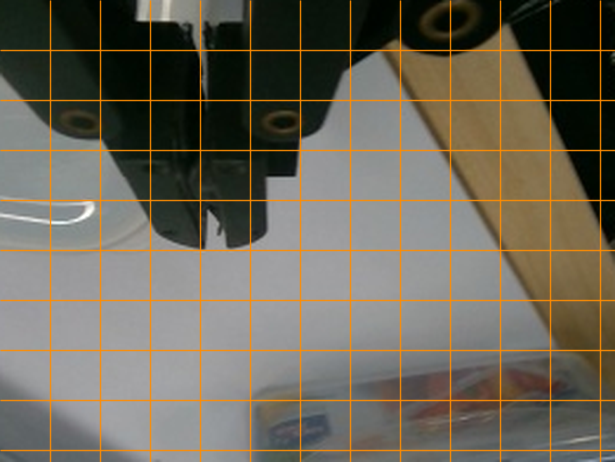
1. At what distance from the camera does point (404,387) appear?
It's about 266mm away.
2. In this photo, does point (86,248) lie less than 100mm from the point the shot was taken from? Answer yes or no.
No.
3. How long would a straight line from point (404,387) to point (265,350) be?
I get 75mm.
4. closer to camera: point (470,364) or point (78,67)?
Looks like point (78,67).
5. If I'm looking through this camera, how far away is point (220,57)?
Estimated at 78mm.
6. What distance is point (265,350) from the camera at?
Point (265,350) sits about 248mm away.
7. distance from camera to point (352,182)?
Close to 211mm.
